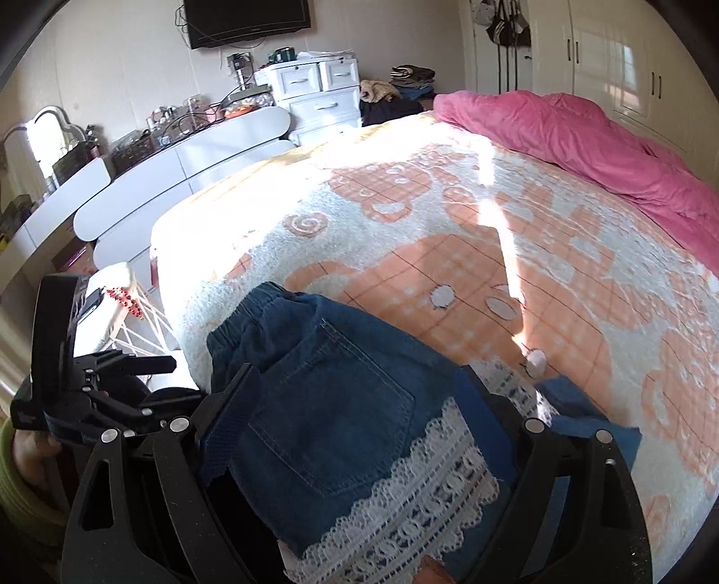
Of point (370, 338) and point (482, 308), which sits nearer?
point (370, 338)

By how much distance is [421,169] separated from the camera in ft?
1.627

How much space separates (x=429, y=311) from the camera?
0.261 metres

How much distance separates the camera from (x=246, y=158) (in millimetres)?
1164

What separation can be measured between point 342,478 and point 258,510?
0.227 ft

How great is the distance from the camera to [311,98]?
4.066 feet

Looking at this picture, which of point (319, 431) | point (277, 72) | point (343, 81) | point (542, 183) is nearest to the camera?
point (319, 431)

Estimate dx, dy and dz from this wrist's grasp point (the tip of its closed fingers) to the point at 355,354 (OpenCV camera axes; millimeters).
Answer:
(-3, 10, 81)

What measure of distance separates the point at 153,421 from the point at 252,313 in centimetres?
12.2

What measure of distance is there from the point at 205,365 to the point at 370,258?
225mm

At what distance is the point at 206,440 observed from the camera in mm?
63

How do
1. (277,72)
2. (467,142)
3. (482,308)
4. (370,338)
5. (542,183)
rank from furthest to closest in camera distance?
1. (277,72)
2. (467,142)
3. (542,183)
4. (482,308)
5. (370,338)

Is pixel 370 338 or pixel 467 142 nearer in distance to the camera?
pixel 370 338

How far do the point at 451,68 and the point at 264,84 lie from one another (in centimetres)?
233.4

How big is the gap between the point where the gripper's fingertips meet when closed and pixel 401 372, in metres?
0.085

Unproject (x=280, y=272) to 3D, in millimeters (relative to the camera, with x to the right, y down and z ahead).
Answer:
(-92, -26, 319)

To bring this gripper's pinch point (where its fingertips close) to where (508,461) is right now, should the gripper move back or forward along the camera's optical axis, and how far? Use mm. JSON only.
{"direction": "back", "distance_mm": 68}

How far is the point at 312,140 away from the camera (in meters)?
1.379

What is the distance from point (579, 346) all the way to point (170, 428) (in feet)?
1.021

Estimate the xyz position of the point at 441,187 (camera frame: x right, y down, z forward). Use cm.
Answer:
(14.3, -18.4, 43.5)

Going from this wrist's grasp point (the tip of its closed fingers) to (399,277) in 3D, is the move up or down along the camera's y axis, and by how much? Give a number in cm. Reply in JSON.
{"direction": "up", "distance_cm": 5.5}

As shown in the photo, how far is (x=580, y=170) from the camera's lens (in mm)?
481

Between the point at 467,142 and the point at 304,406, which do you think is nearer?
the point at 304,406

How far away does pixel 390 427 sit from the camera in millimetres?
179

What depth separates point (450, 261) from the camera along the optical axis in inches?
12.07

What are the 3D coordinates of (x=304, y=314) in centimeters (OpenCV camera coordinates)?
(-4.2, 1.5, 21.5)

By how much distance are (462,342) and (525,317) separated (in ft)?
0.255
